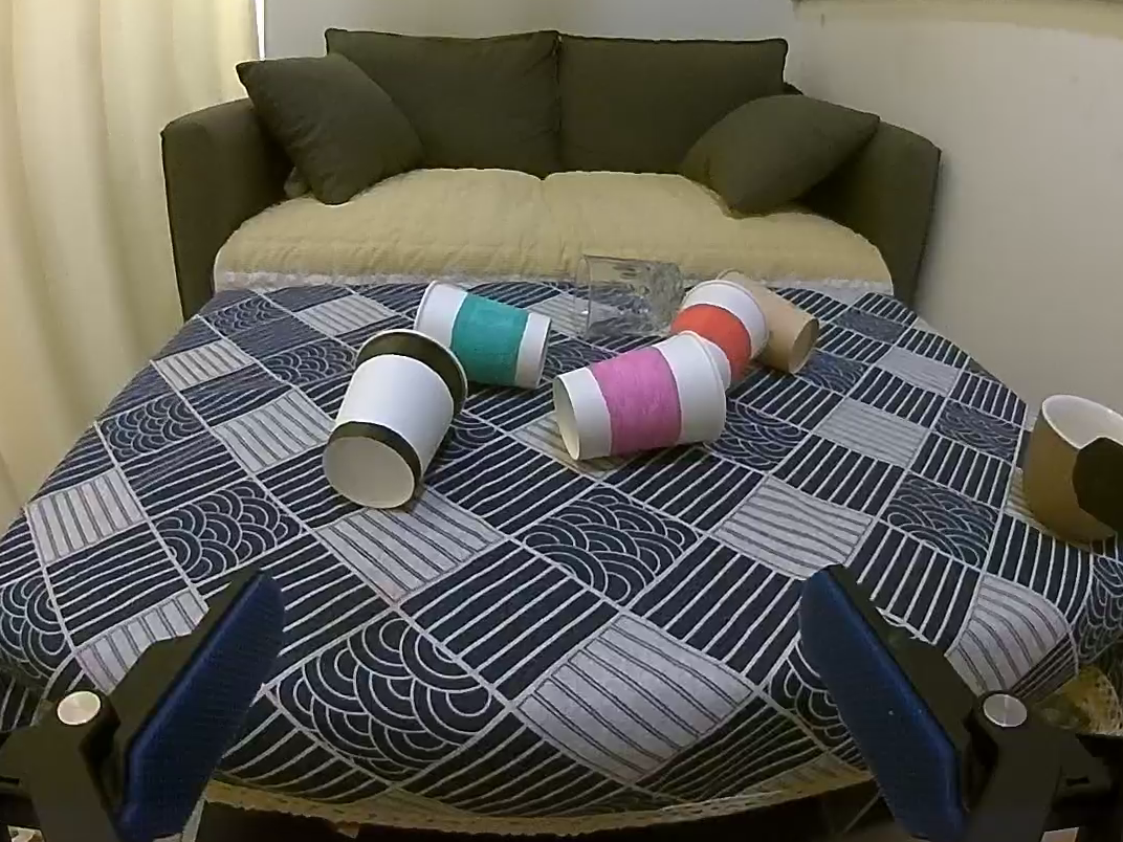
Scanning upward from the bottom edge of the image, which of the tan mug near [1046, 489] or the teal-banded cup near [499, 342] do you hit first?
the tan mug
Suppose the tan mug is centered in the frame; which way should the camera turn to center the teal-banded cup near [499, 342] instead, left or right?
left
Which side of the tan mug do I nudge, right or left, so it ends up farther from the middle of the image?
left
